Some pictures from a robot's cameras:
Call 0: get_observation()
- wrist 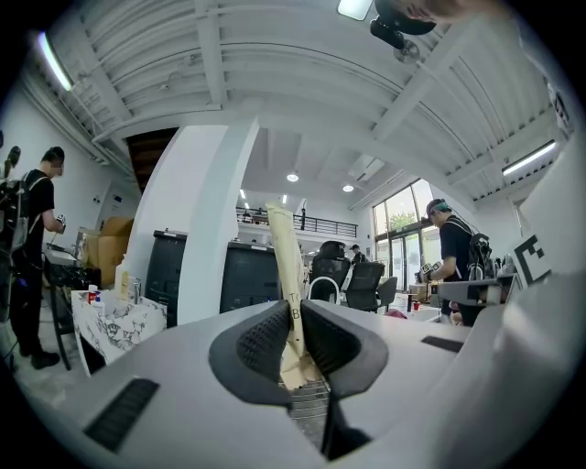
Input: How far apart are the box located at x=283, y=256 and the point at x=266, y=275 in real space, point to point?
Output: Roughly 1.114 m.
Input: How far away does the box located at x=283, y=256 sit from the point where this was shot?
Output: Maybe 0.105 m.
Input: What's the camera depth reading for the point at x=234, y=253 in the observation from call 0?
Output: I'd say 1.067 m.
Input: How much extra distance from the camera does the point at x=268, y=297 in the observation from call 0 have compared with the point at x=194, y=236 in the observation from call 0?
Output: by 0.354 m
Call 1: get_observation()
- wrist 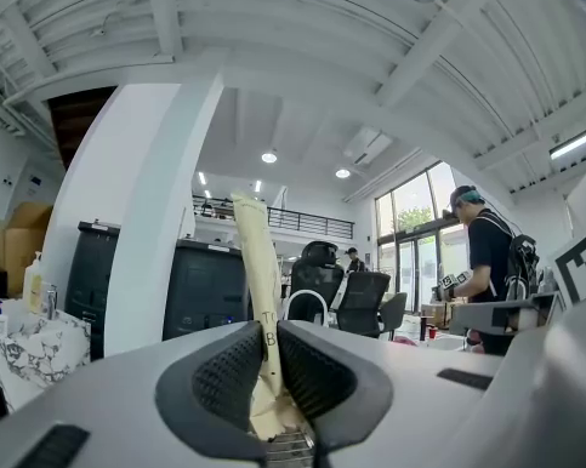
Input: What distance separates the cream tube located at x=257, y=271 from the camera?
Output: Close to 0.102 m.
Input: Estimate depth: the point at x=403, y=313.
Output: Depth: 1.791 m.
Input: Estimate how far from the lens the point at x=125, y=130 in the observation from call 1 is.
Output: That's 1.079 m.
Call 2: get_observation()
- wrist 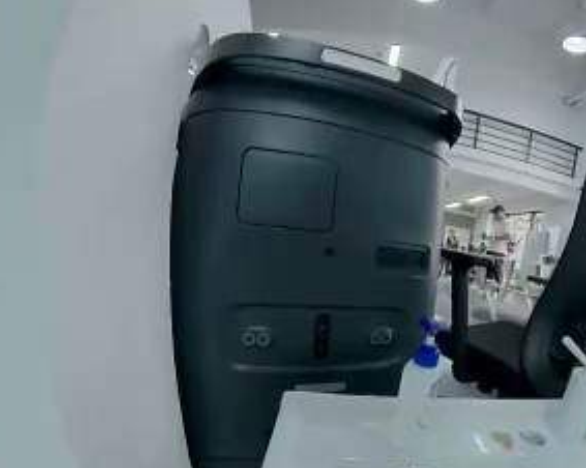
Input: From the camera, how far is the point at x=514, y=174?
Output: I'd say 4.920 m.
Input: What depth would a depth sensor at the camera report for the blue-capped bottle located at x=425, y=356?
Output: It's 0.311 m away.
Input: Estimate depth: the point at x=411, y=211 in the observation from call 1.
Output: 5.276 m.
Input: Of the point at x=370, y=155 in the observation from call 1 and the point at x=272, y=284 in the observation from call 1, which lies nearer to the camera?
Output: Pretty sure it's the point at x=272, y=284 in the observation from call 1.
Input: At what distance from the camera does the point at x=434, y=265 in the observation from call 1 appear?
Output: Around 4.471 m.
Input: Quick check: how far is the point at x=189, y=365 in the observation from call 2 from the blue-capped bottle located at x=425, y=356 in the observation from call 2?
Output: About 0.407 m.
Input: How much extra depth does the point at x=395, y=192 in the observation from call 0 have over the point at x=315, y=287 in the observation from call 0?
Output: 3.746 m farther.
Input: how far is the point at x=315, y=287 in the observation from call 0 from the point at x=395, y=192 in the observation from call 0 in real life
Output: It comes to 6.066 m.
